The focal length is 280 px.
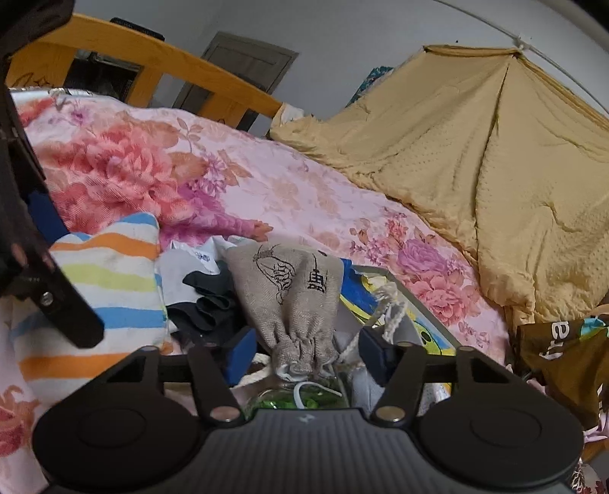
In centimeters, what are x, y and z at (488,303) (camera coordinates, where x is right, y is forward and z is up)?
(44.6, 59.5, -9.6)

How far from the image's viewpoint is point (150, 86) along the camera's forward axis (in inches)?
15.39

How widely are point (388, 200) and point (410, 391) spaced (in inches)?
28.34

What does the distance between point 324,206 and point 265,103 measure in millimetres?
345

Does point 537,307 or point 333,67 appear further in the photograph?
point 333,67

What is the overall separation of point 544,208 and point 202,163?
106.1 centimetres

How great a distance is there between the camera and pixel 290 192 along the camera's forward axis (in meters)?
0.477

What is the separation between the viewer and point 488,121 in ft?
2.682

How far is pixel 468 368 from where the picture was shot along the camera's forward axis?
2.76 inches

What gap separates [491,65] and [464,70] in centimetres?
14.4

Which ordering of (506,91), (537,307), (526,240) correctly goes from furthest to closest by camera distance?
1. (506,91)
2. (526,240)
3. (537,307)

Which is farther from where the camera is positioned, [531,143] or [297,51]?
[297,51]

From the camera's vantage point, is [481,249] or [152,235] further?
[481,249]

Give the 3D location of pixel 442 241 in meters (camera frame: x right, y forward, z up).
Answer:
(0.351, 0.683, 0.061)

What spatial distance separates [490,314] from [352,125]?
0.816 metres

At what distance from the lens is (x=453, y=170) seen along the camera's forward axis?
79.6 cm

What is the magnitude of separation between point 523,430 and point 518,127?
1210 mm

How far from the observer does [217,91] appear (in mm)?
517

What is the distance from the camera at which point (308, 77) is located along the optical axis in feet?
4.258

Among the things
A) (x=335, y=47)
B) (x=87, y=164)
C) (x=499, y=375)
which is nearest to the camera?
(x=499, y=375)

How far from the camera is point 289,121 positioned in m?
0.724

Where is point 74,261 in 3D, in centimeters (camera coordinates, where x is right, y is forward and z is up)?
(-11.7, 10.5, 0.1)

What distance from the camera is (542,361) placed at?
0.436 metres
